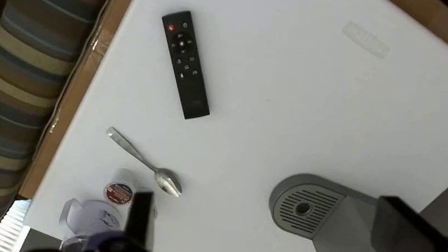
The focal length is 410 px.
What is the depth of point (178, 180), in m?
0.68
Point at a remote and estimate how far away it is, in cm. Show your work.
Pixel: (178, 25)
Edges: (175, 12), (197, 117)
Apparent size = sqrt((197 - 175)**2 + (117 - 12)**2) = 107 px
Physical size ~ 14.8 cm
Depth = focal length * physical size / apparent size = 410 * 14.8 / 107 = 56.7 cm
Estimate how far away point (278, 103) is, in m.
0.61
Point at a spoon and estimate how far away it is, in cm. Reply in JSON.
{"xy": [166, 179], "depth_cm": 65.1}
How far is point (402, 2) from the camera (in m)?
0.58
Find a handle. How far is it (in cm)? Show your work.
Pixel: (114, 134)
Edges: (108, 129), (154, 171)
Apparent size = sqrt((154 - 108)**2 + (171 - 129)**2) = 62 px
Physical size ~ 10.0 cm
Depth = focal length * physical size / apparent size = 410 * 10.0 / 62 = 66.1 cm
